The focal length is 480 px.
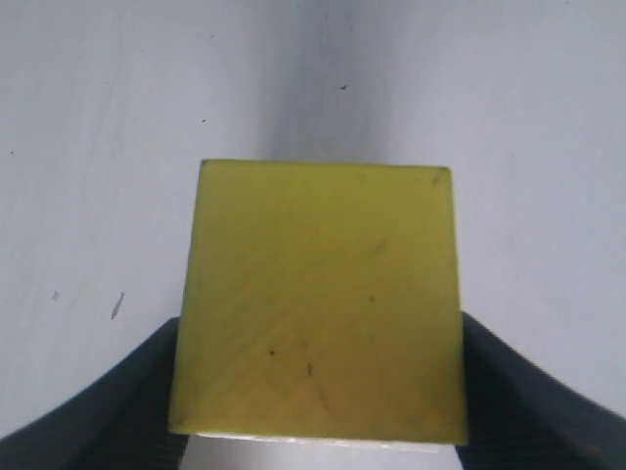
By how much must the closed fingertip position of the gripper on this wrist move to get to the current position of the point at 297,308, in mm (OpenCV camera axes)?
(-4, -14, -20)

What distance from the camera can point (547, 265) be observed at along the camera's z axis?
255 mm

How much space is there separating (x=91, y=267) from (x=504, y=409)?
0.226 m

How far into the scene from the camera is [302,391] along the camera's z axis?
0.095 m

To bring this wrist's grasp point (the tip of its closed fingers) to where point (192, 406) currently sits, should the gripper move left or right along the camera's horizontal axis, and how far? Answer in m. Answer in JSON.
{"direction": "left", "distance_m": 0.021}

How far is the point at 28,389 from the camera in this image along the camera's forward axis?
239mm

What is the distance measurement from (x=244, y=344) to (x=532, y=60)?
26.4cm

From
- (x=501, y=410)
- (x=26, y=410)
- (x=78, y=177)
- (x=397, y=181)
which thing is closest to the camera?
(x=501, y=410)

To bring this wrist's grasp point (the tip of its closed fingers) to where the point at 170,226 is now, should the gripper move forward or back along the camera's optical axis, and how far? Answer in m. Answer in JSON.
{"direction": "forward", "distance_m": 0.141}

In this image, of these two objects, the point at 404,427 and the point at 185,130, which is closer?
the point at 404,427

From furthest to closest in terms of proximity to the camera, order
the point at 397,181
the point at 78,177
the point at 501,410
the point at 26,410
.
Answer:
1. the point at 78,177
2. the point at 26,410
3. the point at 397,181
4. the point at 501,410

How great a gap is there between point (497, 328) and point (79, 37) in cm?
29.0

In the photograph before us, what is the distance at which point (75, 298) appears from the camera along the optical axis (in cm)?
25.1

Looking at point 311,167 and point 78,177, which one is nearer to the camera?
point 311,167

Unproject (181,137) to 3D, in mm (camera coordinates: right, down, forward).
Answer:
(-74, -45, 275)

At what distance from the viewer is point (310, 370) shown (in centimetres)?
9.6

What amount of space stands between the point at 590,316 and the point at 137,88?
0.906 ft

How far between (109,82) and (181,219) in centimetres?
9.6

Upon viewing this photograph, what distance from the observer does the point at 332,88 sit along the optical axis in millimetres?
283

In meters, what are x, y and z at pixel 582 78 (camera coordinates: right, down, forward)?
(0.158, -0.080, 0.283)

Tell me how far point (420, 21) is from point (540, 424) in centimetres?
27.1

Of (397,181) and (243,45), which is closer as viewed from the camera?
(397,181)

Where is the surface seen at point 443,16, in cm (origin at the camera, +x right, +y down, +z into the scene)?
(8.0, -12.1, 29.6)

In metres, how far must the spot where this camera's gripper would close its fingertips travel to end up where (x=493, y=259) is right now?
0.165

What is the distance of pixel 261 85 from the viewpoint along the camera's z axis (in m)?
0.284

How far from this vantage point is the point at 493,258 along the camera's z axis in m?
0.256

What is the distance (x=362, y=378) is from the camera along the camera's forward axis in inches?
3.79
